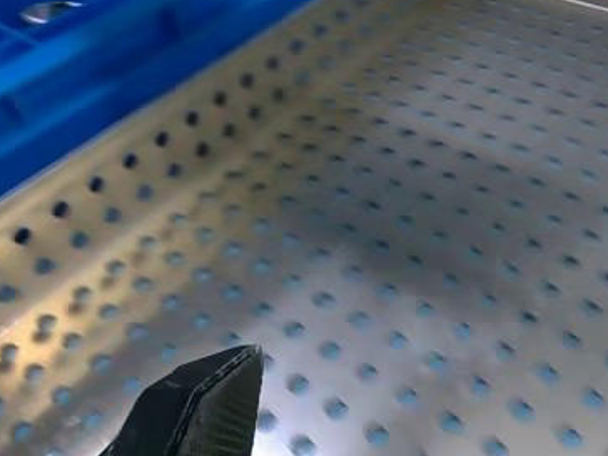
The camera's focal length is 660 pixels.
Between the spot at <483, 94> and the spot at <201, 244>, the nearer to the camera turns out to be the spot at <201, 244>.
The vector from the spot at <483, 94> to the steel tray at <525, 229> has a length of 3.5 inches.
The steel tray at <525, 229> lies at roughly 9.5 inches from the camera.
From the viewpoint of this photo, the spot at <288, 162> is 11.3 inches away.
